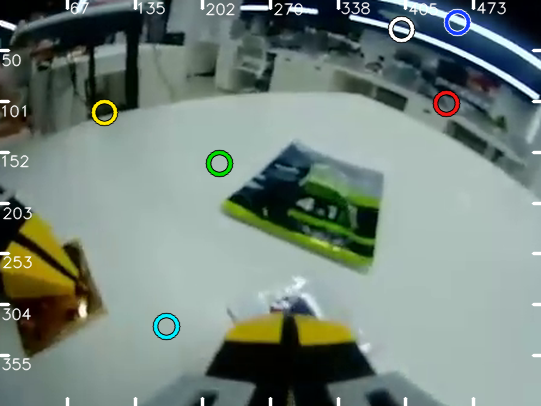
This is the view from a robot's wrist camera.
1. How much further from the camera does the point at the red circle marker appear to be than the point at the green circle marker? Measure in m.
About 3.21 m.
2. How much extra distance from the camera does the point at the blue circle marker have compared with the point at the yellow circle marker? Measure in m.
About 1.18 m.
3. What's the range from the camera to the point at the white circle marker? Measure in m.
About 3.27 m.
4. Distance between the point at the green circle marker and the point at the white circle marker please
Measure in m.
About 4.95 m.
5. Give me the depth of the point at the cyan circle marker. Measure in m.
About 0.11 m.
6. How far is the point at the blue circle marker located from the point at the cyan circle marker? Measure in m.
About 5.30 m.
